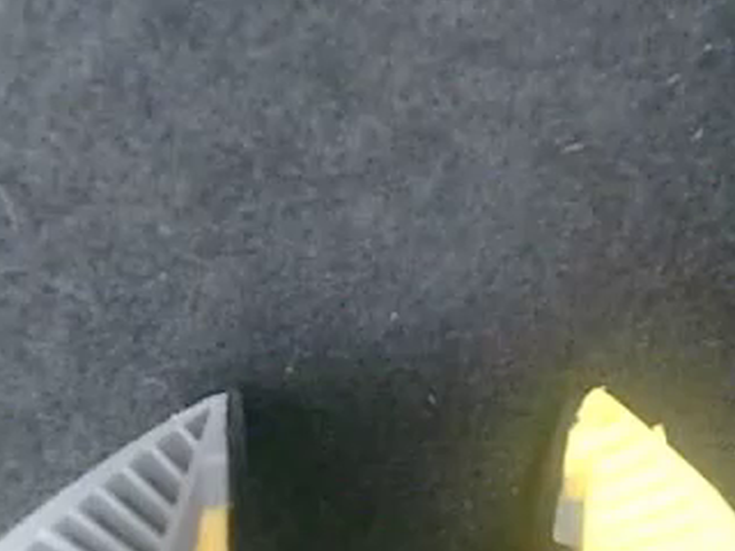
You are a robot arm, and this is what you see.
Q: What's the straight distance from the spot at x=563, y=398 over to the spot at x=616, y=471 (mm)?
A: 16 mm
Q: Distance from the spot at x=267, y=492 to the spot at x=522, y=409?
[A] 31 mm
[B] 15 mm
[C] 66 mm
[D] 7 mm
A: A
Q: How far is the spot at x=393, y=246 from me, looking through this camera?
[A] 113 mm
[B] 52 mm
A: A
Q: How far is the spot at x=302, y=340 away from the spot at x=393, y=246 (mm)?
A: 15 mm
